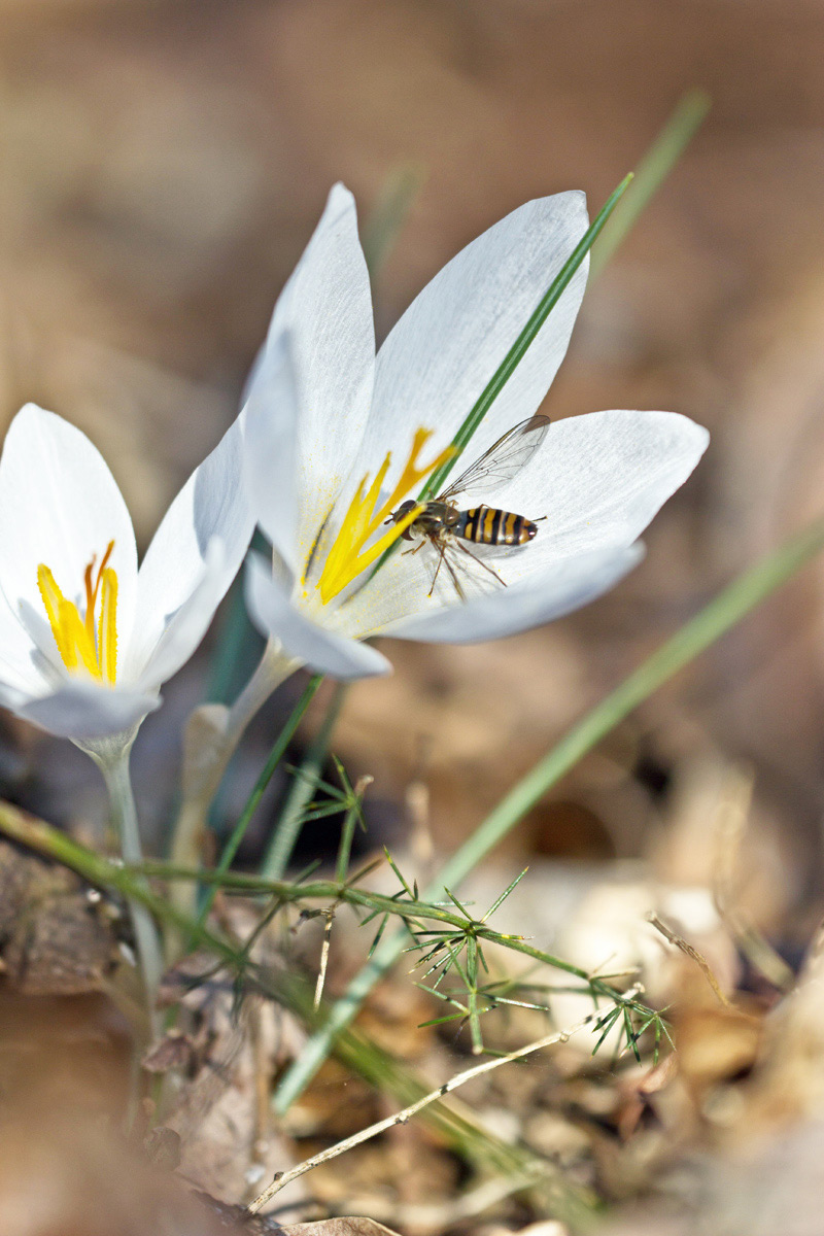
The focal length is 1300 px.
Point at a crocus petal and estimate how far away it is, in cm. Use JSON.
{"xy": [322, 363], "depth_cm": 8.8}
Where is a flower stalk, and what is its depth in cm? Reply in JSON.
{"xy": [132, 854], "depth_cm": 9.0}
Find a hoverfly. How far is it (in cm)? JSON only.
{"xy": [481, 517], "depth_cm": 9.0}
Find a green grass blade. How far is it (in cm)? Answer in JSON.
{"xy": [524, 340], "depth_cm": 9.0}
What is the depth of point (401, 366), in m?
0.092
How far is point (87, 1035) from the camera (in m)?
0.105
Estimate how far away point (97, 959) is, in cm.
10.2
